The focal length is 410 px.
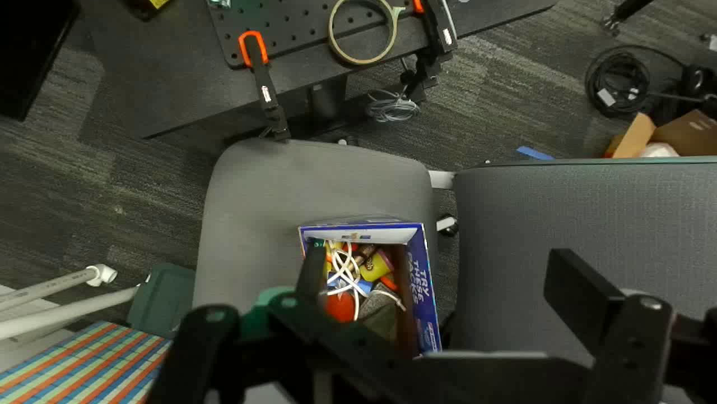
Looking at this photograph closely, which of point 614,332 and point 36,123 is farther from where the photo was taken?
point 36,123

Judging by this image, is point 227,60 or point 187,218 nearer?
point 227,60

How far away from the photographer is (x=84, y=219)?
4.058ft

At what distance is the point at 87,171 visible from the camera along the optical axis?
48.67 inches

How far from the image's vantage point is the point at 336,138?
4.107 feet

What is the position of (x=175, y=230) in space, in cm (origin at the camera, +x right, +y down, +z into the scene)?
(-56.4, 8.2, 125.1)

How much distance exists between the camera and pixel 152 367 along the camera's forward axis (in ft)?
2.974

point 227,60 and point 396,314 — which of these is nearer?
point 227,60

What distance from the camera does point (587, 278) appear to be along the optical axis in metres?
0.131

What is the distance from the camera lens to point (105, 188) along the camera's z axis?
1.239 m

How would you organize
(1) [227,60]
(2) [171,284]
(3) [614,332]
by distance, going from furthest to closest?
(2) [171,284], (1) [227,60], (3) [614,332]

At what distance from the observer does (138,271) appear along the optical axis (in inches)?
49.08

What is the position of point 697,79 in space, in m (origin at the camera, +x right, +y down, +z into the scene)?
(1.018, -0.376, 1.244)

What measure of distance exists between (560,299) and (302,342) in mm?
100

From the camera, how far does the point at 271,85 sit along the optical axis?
517 millimetres

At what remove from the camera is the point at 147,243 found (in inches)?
49.11

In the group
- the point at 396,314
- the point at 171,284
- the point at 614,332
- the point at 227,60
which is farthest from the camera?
the point at 171,284

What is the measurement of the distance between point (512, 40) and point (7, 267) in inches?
66.13

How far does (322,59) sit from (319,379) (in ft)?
1.636

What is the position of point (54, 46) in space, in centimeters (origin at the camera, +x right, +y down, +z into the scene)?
(-90.5, -46.4, 121.6)

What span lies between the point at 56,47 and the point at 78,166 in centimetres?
35.5

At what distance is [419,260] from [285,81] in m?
0.307

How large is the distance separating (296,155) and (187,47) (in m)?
0.265
